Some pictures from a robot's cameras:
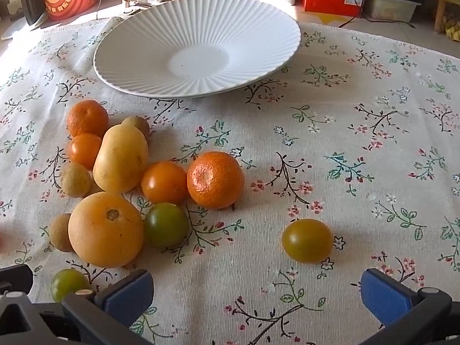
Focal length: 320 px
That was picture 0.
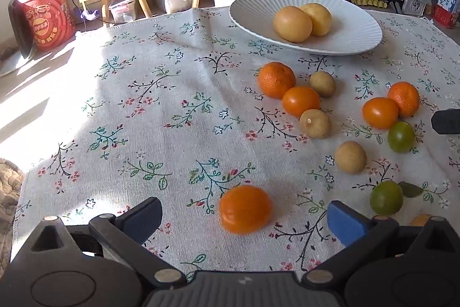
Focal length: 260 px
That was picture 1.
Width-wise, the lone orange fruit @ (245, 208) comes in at 3.5 centimeters.
